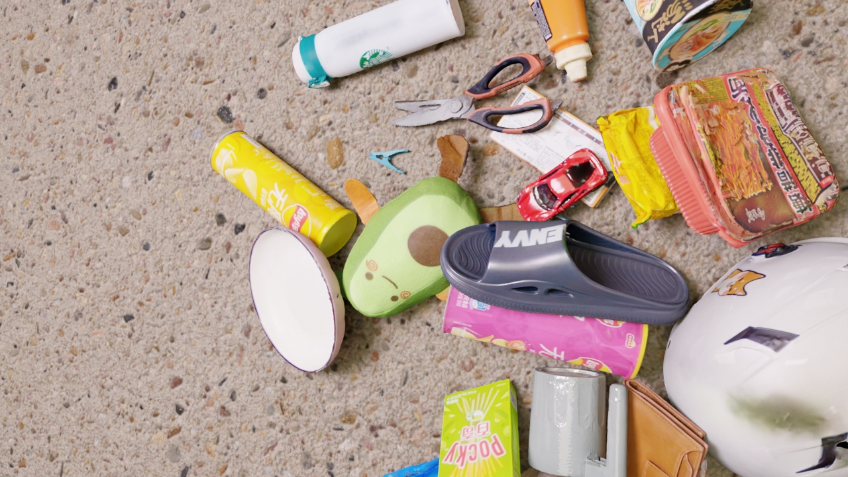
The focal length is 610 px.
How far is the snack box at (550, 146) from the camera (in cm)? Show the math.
Edges: (503, 116), (609, 189)
Physical size across the view ≈ 15.1 cm
Apparent size = √((609 − 503)² + (189 − 116)²) = 129 px
Depth = focal length × physical size ÷ apparent size = 610 × 15.1 ÷ 129 = 71.4 cm
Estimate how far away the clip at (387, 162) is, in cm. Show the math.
Edges: (369, 153), (405, 173)
Physical size across the view ≈ 5.4 cm
Apparent size = √((405 − 369)² + (173 − 153)²) = 41 px
Depth = focal length × physical size ÷ apparent size = 610 × 5.4 ÷ 41 = 80.3 cm
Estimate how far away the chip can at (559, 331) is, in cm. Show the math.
Edges: (444, 312), (645, 352)
Physical size across the view ≈ 22.4 cm
Apparent size = √((645 − 444)² + (352 − 312)²) = 205 px
Depth = focal length × physical size ÷ apparent size = 610 × 22.4 ÷ 205 = 66.7 cm
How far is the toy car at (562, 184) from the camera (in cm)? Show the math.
Edges: (520, 214), (600, 160)
Physical size across the view ≈ 10.8 cm
Apparent size = √((600 − 520)² + (214 − 160)²) = 97 px
Depth = focal length × physical size ÷ apparent size = 610 × 10.8 ÷ 97 = 67.9 cm
